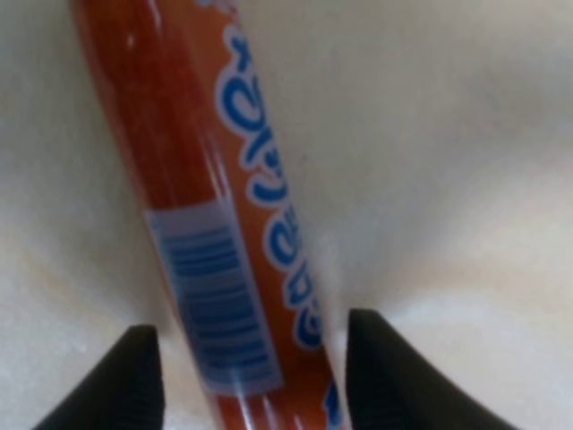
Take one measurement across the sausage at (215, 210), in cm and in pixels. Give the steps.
True span: about 2.6 cm
Endpoints: (150, 232), (286, 188)
Span in the image = sqrt((286 - 150)^2 + (232 - 188)^2) = 143 px
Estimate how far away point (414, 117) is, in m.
0.115
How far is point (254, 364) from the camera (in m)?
0.103
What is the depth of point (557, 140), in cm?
11.8
